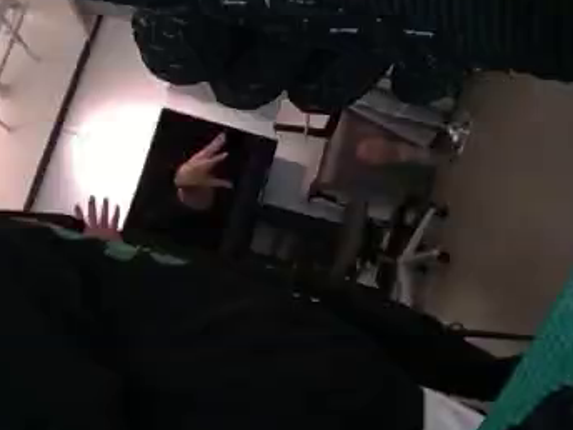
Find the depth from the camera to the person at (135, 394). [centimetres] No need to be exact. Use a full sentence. The person at (135, 394) lies at roughly 68 cm from the camera.
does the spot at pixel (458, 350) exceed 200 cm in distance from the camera No
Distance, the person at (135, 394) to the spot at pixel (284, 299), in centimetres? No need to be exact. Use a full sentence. From the person at (135, 394) to the spot at pixel (284, 299) it is 20 cm.
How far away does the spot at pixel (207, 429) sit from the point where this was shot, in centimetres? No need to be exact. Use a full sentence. Relative to the camera, the spot at pixel (207, 429) sits at a depth of 68 cm.
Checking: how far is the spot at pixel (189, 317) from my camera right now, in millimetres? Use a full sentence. The distance between the lens and the spot at pixel (189, 317) is 722 mm.
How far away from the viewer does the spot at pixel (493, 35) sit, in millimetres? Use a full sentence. From the lens, the spot at pixel (493, 35) is about 73 mm away.
